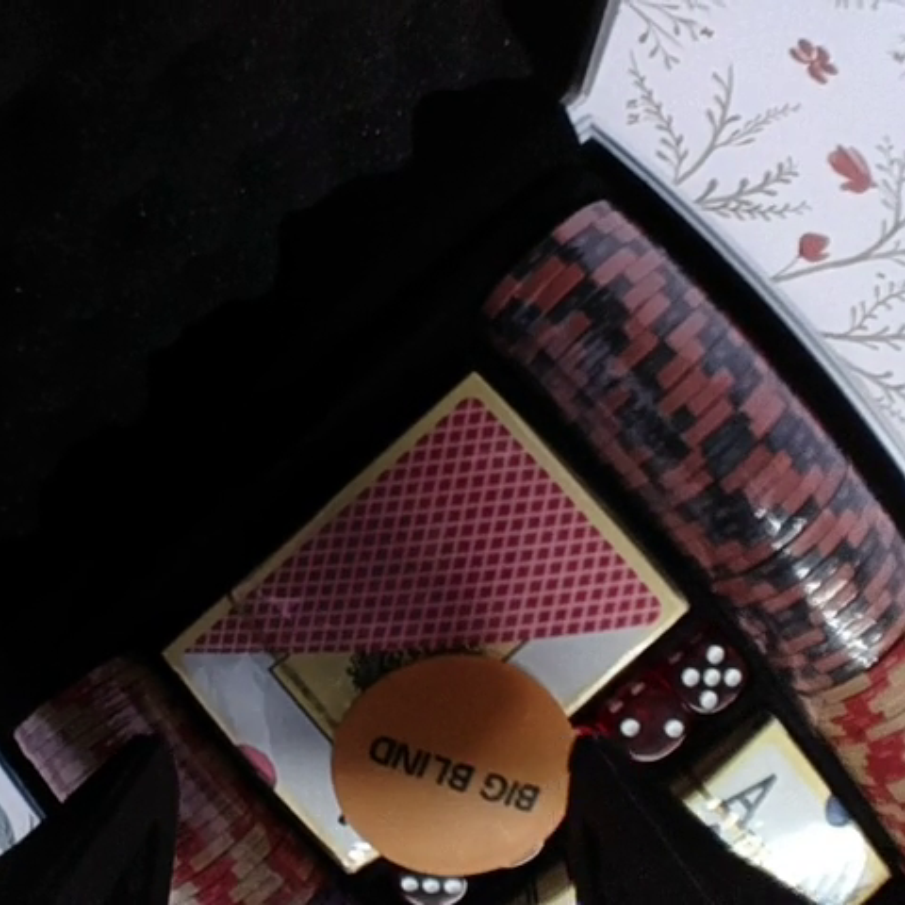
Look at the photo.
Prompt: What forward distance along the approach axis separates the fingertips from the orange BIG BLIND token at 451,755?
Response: 15mm

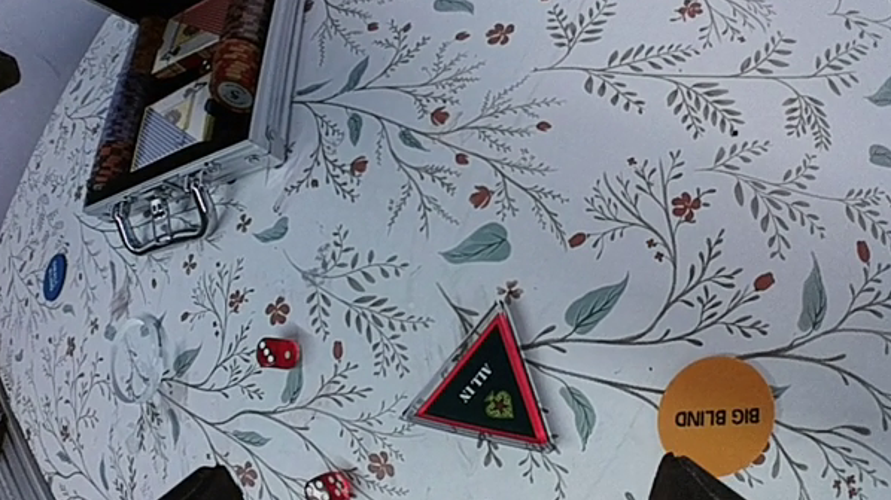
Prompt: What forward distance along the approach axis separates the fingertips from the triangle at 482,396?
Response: 100mm

